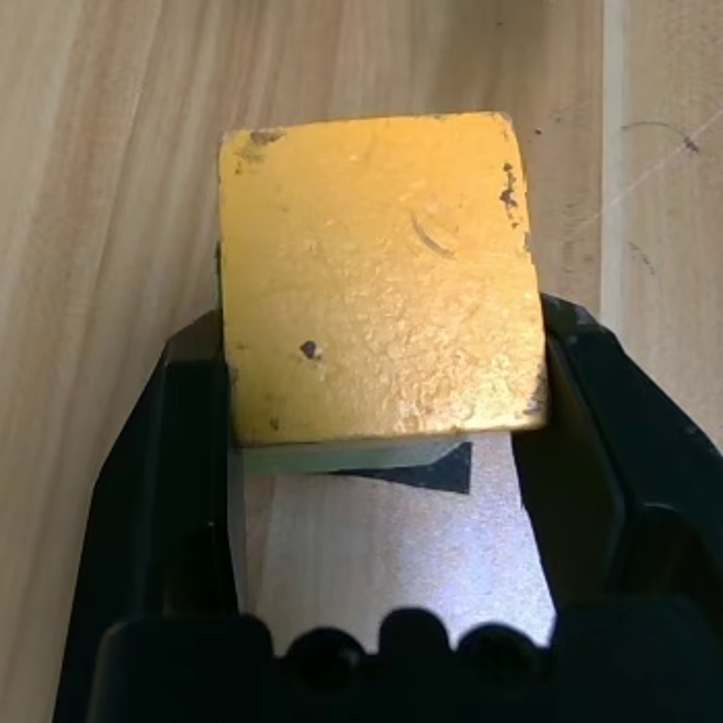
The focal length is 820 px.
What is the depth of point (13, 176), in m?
0.242
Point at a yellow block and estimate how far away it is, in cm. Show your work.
Location: (376, 271)
Opposite edges: (224, 296), (531, 265)
Size in the image = sqrt((531 - 224)^2 + (296 - 265)^2) = 309 px
Actual size ≈ 4.1 cm
Distance = focal length * actual size / size in the image = 820 * 4.1 / 309 = 10.9 cm
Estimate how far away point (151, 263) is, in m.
0.232
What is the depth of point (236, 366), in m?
0.109
